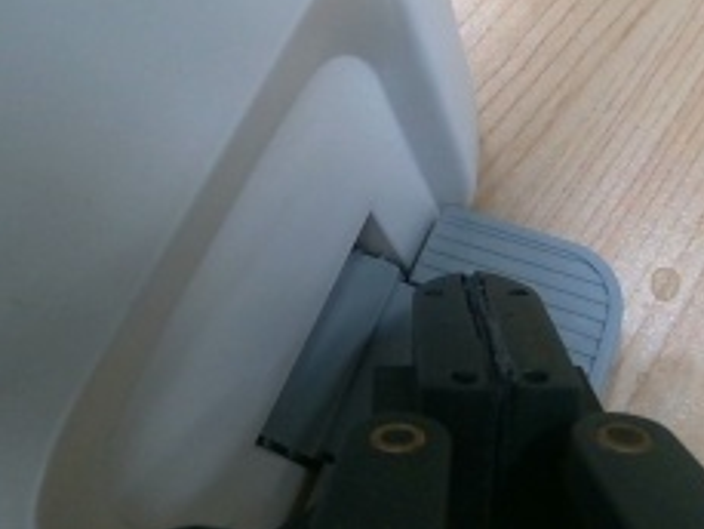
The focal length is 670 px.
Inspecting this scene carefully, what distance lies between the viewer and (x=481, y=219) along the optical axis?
0.109 meters

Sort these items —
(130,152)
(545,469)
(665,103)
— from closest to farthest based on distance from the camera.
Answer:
1. (130,152)
2. (545,469)
3. (665,103)

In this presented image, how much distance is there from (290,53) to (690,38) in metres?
0.105

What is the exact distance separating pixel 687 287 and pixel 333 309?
6.5cm

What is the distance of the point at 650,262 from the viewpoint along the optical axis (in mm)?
117

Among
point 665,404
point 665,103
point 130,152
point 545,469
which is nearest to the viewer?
point 130,152

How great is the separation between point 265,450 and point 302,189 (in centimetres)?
3.3

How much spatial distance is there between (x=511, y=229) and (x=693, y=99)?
5.4 centimetres

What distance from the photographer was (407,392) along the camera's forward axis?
81 millimetres

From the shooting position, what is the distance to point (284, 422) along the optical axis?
0.085 m

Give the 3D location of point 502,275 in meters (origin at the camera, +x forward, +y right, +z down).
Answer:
(0.099, 0.023, 0.002)

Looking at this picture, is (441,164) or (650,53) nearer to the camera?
(441,164)

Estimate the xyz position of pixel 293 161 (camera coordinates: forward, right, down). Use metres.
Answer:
(0.079, -0.007, -0.012)

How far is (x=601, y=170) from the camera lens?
0.420 ft

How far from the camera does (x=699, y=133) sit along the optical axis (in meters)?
0.124

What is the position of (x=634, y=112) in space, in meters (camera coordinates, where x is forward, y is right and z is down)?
(0.131, 0.057, -0.031)

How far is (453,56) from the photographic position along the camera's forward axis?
0.103m

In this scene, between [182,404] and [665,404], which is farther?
[665,404]

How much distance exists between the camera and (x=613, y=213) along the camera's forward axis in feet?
0.405

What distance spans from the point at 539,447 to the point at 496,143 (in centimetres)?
8.0

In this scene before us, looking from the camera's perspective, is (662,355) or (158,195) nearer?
(158,195)

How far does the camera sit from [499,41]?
0.490 feet
